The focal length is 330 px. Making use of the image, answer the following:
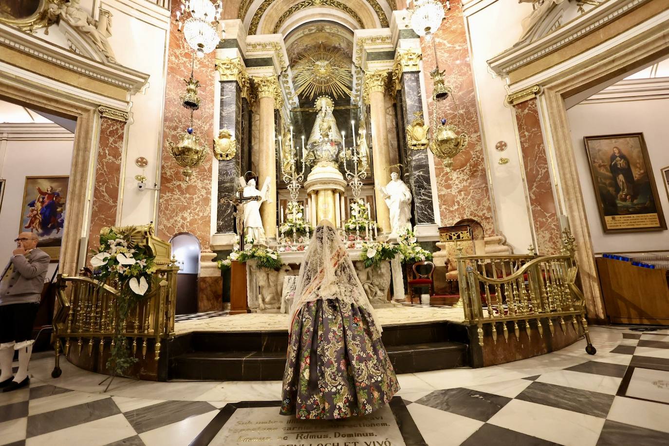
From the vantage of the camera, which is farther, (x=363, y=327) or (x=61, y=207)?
(x=61, y=207)

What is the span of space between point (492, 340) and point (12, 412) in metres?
4.33

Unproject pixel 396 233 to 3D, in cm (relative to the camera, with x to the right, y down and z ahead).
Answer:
(153, 26, 823)

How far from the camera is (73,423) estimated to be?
2357 mm

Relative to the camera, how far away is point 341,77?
588 inches

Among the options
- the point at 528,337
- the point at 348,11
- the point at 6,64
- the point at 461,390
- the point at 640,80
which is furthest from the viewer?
the point at 348,11

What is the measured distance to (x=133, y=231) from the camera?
194 inches

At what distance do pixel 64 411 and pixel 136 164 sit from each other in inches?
256

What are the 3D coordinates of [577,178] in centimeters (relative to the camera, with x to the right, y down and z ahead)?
(474, -87, 652)

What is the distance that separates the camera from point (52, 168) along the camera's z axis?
9688 millimetres

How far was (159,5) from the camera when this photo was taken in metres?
8.98

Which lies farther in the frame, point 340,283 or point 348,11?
point 348,11

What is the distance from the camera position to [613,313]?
564 cm

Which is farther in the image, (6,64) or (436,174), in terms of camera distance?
(436,174)

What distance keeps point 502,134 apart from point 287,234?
5.51m

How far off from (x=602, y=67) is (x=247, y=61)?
9.47m

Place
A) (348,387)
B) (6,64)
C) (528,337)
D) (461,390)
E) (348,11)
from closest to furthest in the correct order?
(348,387) → (461,390) → (528,337) → (6,64) → (348,11)

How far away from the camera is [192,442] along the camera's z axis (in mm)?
2012

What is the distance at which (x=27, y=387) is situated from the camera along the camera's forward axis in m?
3.25

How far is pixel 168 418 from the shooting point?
2.39 metres

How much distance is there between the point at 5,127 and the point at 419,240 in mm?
12118

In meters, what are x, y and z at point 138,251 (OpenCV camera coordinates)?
(-2.04, 0.30, 3.46)

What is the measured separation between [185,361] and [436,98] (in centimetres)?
722
